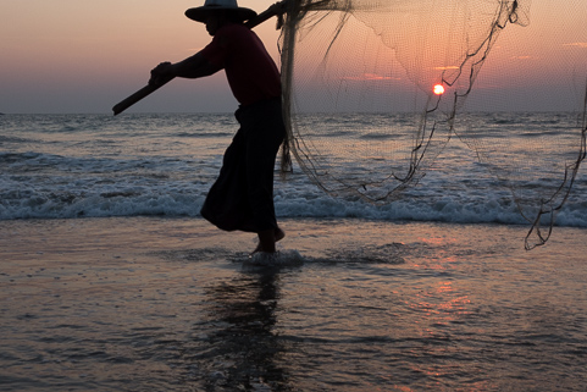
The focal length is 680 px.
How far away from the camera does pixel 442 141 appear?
4.78 meters

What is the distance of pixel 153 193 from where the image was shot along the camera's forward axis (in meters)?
9.59

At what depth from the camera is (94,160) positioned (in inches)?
606

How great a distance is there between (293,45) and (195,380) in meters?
3.02

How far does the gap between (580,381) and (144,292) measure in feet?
8.46

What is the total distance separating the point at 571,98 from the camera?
444 cm

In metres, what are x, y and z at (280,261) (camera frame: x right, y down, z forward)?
(-0.11, 0.50, 5.46)

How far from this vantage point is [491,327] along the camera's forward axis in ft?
12.3

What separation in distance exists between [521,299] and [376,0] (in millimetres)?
2184

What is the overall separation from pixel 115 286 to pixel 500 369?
257 cm

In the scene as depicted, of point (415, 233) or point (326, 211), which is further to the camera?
point (326, 211)

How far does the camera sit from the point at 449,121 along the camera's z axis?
15.4 ft

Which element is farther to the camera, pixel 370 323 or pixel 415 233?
pixel 415 233

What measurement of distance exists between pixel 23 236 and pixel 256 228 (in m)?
2.84

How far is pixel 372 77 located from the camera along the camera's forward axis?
16.0 feet

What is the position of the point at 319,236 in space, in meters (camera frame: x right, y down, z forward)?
(0.25, 0.38, 6.92)

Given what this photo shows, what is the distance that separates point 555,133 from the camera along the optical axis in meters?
4.49

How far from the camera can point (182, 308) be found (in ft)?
13.3

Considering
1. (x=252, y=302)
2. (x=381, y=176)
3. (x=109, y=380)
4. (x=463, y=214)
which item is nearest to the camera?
(x=109, y=380)

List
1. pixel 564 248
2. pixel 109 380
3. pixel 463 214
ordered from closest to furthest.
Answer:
pixel 109 380 → pixel 564 248 → pixel 463 214

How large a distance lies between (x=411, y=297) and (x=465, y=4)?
6.34 feet

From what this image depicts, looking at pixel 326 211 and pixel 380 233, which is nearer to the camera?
pixel 380 233

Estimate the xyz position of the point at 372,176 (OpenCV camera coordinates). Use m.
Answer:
(0.59, -0.16, 5.18)
